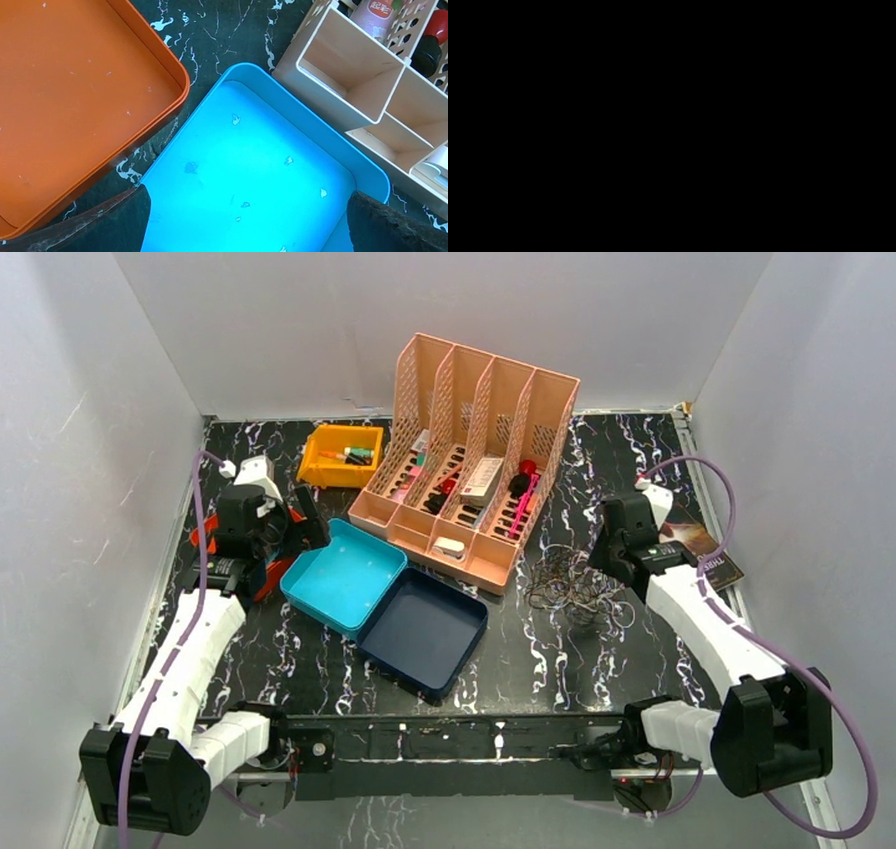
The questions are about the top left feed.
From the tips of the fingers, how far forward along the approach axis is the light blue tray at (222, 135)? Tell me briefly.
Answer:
That'd be 5.4 inches.
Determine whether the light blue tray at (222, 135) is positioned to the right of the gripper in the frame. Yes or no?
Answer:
No
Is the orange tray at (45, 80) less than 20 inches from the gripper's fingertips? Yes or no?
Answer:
Yes
